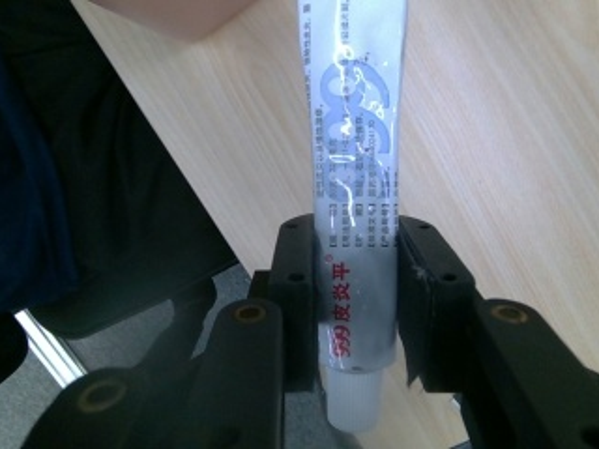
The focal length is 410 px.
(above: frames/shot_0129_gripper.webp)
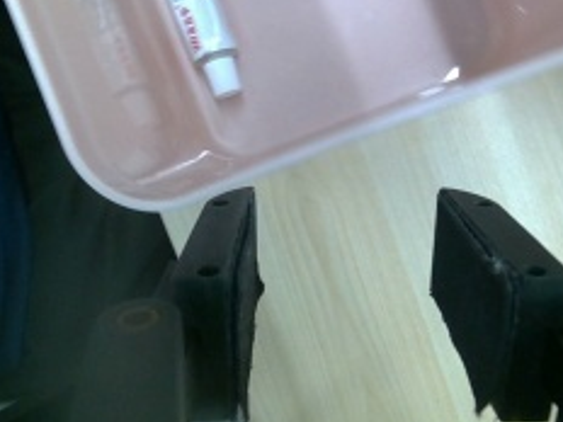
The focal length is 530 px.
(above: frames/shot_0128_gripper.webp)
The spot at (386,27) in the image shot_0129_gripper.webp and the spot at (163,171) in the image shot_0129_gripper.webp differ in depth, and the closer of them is the spot at (386,27) in the image shot_0129_gripper.webp.
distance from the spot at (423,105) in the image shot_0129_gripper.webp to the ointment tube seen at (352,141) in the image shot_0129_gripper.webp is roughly 16 cm
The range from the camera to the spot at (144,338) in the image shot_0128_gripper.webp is 7 cm.
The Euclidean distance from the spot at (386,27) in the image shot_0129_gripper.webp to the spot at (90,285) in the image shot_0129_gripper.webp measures 38 cm.
